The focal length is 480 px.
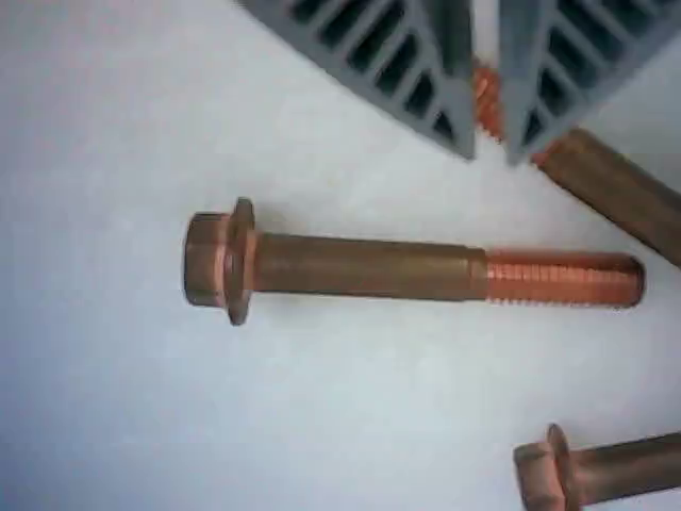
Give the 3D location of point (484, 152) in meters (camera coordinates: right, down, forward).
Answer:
(0.069, -0.043, 0.216)

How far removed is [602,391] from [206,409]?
0.15m

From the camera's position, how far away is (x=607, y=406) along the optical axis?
0.18 m

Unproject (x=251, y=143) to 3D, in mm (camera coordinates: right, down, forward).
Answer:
(-34, -47, 213)

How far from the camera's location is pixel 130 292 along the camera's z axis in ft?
0.62

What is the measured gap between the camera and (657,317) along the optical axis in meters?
0.19

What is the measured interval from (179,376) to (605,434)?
0.522 ft

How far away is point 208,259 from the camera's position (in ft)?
0.51

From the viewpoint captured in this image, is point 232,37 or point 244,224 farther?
point 232,37

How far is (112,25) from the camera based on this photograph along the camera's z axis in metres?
0.23

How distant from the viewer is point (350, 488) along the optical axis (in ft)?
0.56

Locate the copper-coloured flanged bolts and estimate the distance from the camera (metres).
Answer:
[352,267], 0.168 metres

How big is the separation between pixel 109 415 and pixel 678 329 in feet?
0.71

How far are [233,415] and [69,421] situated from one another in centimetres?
5.8

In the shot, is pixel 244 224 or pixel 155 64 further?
pixel 155 64

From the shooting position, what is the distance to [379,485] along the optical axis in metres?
0.17

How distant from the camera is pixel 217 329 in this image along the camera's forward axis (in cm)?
18.8
